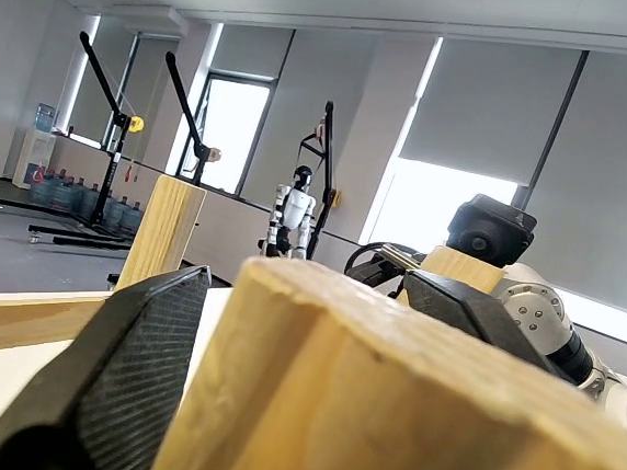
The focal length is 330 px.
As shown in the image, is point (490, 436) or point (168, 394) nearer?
point (490, 436)

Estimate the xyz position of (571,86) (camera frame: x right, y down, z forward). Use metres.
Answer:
(1.769, -1.019, 2.318)

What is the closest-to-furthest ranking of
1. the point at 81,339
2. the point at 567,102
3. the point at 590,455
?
the point at 590,455
the point at 81,339
the point at 567,102

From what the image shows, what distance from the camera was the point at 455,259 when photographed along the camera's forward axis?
185mm

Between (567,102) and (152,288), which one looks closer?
(152,288)

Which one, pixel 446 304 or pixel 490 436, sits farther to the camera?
pixel 446 304

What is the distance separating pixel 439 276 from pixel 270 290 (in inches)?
2.10

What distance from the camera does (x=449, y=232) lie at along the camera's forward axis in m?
0.197

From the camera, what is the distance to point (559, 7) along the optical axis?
6.626 ft

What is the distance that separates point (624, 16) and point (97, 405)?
9.366 feet

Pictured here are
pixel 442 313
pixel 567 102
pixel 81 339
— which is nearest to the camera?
pixel 81 339

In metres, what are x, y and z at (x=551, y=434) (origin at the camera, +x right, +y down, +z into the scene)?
(0.029, 0.024, 0.039)

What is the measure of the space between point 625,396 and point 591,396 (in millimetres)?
25

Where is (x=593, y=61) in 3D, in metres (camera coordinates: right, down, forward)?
(1.886, -1.164, 2.272)

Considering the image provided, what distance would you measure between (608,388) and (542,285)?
0.425ft

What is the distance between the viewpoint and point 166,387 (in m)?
0.073

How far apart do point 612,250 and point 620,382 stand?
2.460 meters

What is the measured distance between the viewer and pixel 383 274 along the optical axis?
237 mm

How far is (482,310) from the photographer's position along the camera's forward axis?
0.227 ft

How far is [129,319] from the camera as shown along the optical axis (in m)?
0.061

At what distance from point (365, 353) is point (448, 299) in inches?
1.53

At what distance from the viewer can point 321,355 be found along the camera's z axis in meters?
0.049

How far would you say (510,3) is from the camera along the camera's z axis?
2.143m
